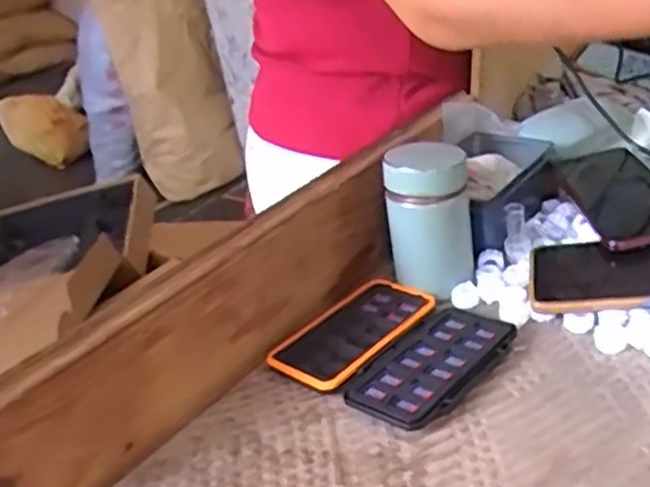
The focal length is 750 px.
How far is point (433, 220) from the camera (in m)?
0.593
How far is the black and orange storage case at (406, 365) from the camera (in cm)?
55.4
